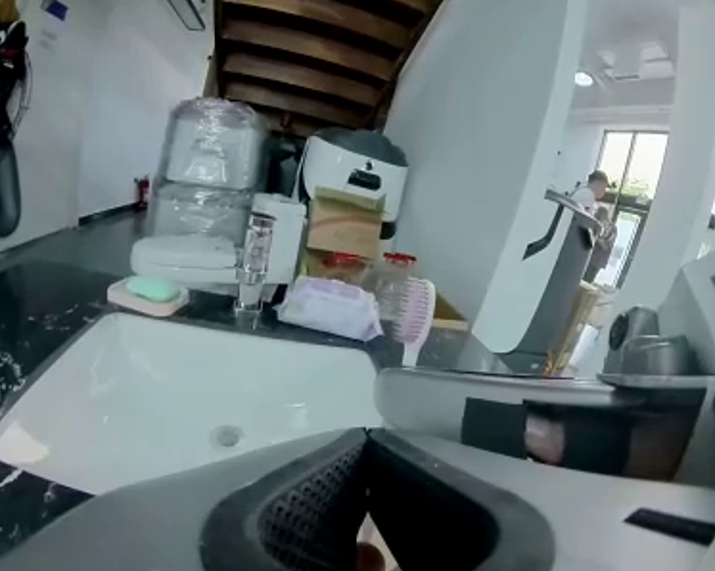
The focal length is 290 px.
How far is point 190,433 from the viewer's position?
0.249 meters

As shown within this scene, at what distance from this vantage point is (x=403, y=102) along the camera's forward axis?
78.53 inches

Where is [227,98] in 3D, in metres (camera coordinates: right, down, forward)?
(-1.063, -1.521, 2.008)

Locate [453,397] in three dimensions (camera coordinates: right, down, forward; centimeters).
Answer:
(3.6, 4.2, 10.1)

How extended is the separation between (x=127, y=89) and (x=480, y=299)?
3.657 meters

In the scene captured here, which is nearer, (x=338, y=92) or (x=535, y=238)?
(x=535, y=238)

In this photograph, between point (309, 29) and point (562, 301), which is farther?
point (309, 29)

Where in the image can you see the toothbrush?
(409, 313)

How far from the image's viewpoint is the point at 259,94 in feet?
6.695

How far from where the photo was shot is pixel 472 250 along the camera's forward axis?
1039 mm

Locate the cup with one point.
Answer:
[361,568]

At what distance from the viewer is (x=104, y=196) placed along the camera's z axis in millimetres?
2506

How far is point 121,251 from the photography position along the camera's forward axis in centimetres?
209.9

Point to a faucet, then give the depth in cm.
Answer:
(253, 259), 45.3 cm

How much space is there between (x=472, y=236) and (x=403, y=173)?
0.633m

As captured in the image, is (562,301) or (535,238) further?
(562,301)

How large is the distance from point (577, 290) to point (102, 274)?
1.950 meters

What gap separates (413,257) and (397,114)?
1399mm

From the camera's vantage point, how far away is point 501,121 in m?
0.944

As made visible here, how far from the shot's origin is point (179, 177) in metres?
1.265

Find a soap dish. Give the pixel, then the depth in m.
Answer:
[146,305], 0.412 m
